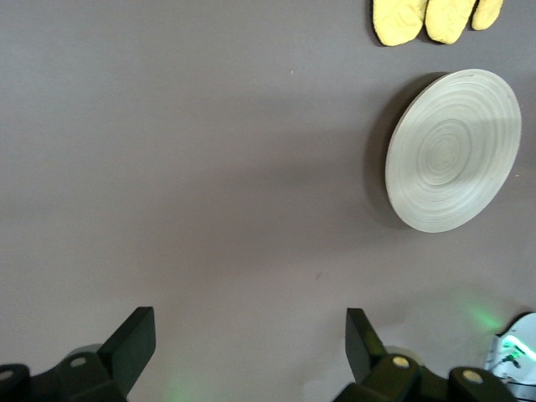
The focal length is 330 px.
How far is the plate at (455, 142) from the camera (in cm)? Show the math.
True span ~ 29.5 cm
Edges: (413, 227), (491, 73)
Span in pixels = sqrt((491 - 413)**2 + (227 - 73)**2) = 173 px
Distance from the camera = focal length * true span / span in pixels = 330 * 29.5 / 173 = 56.3 cm
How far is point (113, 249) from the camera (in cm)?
49.9
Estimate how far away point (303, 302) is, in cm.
65.2
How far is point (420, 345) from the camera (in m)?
0.816
